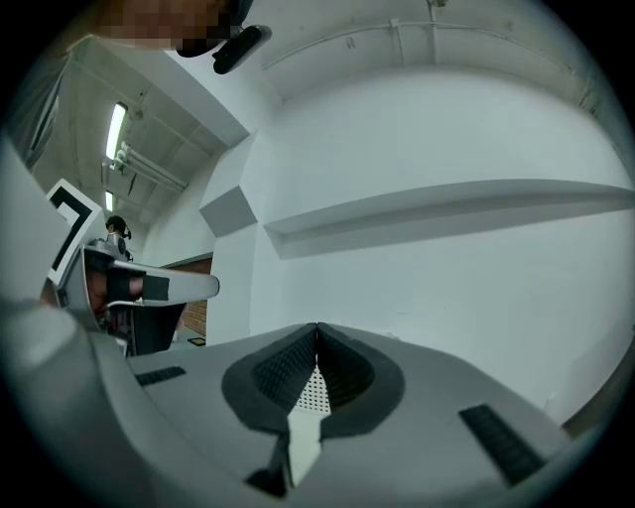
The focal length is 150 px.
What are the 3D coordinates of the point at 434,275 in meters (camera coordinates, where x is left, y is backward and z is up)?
(-0.459, -0.502, -0.089)

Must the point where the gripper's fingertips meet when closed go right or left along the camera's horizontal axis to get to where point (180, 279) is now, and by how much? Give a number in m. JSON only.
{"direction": "left", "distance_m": 0.109}

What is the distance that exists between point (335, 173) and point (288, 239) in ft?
1.417

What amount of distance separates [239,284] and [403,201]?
2.656 ft

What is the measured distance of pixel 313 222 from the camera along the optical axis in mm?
728

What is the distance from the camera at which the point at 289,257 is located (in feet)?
2.632

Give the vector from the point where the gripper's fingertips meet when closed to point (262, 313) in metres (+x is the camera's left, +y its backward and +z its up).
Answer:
(0.246, -0.535, -0.225)

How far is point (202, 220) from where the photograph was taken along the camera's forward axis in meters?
1.173

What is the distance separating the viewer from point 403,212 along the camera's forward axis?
61.3 cm

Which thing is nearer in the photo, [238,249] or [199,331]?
[238,249]

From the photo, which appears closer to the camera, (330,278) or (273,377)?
(273,377)

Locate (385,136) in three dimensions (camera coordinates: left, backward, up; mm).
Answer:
(-330, -586, 566)

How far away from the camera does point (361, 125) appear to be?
66.6cm

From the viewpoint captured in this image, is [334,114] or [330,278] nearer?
[330,278]

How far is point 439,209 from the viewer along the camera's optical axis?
1.796ft

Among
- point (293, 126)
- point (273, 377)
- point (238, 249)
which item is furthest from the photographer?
point (293, 126)

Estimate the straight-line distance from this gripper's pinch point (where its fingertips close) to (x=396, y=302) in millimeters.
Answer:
553

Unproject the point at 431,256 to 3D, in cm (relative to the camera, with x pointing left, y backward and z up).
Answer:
(-46.0, -52.4, -1.5)

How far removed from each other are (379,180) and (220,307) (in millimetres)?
952

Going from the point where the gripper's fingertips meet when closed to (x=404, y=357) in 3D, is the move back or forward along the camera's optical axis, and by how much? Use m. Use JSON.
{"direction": "back", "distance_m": 0.048}

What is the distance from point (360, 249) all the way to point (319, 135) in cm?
72.5

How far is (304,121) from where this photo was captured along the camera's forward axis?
0.902 m

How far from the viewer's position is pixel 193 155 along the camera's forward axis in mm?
1689

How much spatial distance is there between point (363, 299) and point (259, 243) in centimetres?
54.0

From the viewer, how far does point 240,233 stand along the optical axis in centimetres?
75.1

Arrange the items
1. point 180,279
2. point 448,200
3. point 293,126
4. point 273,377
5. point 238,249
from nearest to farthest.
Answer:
point 273,377 < point 180,279 < point 448,200 < point 238,249 < point 293,126

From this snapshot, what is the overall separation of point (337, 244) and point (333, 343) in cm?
63.4
